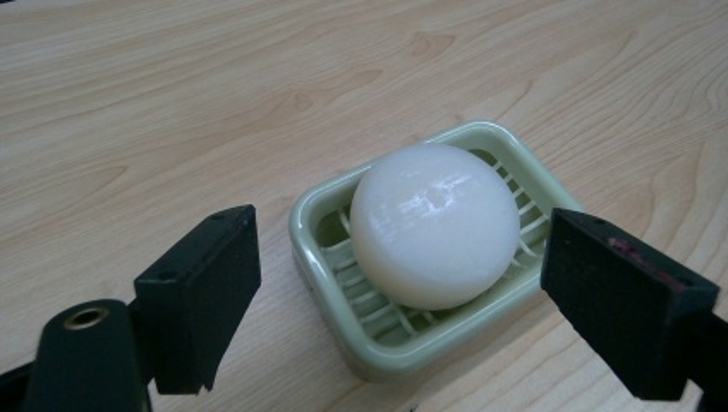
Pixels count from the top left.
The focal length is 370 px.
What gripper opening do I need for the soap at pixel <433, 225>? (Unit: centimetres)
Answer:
around 6 cm
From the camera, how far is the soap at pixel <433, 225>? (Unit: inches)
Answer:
around 5 in
